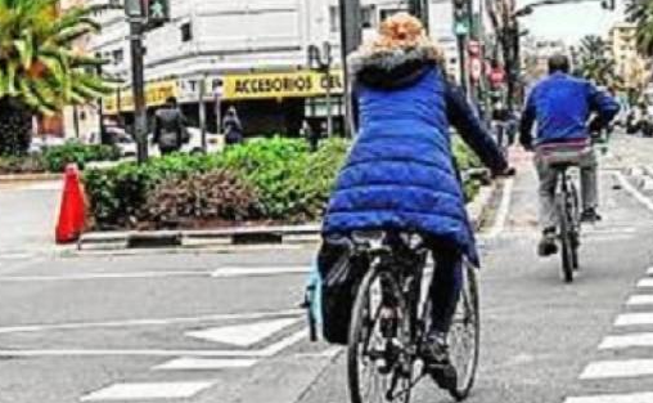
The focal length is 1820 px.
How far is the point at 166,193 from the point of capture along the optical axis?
2118 centimetres

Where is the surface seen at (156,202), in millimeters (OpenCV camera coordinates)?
(-1978, 14, 21212)

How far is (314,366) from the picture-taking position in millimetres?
10091

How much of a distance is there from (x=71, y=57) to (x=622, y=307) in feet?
137

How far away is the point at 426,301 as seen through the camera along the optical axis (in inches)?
312

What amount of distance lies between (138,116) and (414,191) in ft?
50.8

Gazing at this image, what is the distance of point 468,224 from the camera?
7.90m

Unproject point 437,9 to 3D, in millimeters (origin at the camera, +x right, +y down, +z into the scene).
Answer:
(4568, -7868, 74422)

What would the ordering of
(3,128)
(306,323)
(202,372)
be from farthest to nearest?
(3,128)
(306,323)
(202,372)

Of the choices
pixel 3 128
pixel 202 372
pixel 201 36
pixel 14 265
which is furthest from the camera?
pixel 201 36

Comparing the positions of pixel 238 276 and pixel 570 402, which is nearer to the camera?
pixel 570 402

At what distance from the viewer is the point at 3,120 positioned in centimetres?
5266

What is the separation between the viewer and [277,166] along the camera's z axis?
2139 centimetres

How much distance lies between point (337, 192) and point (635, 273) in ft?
23.2

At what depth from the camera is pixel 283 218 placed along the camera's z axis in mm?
20738

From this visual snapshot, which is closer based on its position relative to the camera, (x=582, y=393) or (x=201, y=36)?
(x=582, y=393)

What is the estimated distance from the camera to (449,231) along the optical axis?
761cm

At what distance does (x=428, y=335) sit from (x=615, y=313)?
3.93 meters

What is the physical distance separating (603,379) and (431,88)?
188 centimetres

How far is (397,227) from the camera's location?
7461mm

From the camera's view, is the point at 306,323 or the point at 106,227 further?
the point at 106,227

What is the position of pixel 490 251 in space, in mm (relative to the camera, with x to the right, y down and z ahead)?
(1582, 484, 17492)

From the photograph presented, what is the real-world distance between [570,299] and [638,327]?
6.27 feet
